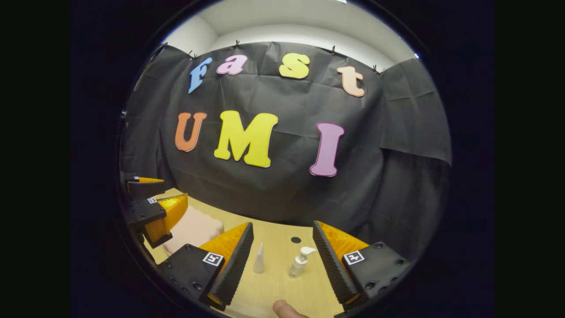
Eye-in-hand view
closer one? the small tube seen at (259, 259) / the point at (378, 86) The small tube seen at (259, 259)
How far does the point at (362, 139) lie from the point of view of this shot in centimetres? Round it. 74 centimeters
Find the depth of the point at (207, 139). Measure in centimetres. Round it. 80 centimeters
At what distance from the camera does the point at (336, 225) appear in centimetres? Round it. 78 centimeters
